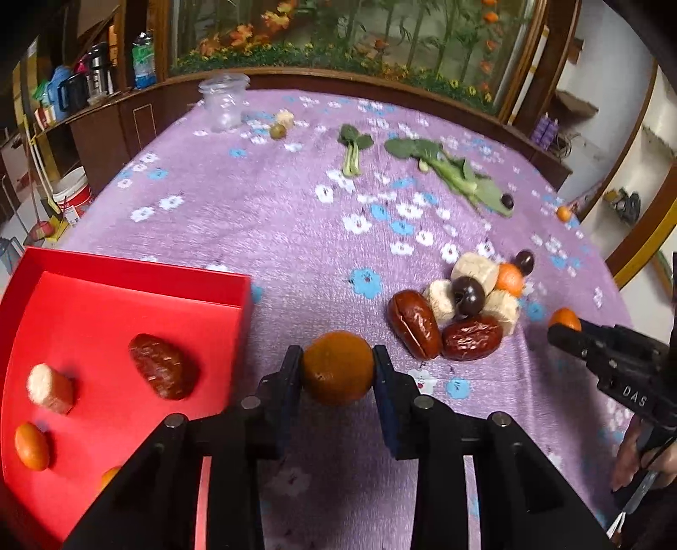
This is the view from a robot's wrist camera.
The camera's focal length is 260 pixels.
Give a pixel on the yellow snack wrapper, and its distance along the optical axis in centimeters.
The camera can't see the yellow snack wrapper from here.
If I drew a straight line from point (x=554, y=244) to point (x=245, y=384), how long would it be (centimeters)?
roughly 44.3 centimetres
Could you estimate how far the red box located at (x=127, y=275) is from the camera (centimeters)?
Somewhere near 13.3 centimetres.
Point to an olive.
(x=278, y=130)
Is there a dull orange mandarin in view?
Yes
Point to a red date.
(x=163, y=366)
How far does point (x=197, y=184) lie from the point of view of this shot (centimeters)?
Around 23.5 centimetres.
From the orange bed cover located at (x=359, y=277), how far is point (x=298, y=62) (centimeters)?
I can't answer that: there isn't an orange bed cover in the photo.
